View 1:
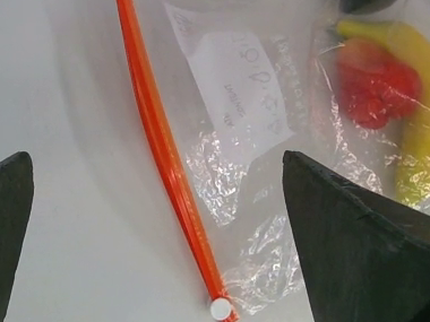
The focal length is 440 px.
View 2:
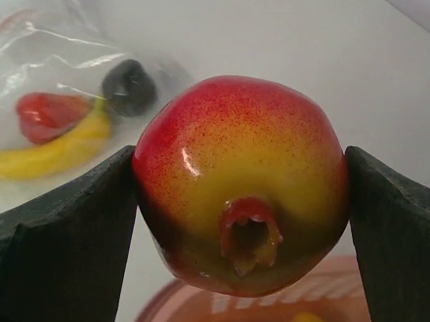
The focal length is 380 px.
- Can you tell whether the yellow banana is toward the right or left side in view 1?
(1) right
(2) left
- 1
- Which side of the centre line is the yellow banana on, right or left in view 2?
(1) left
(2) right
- 1
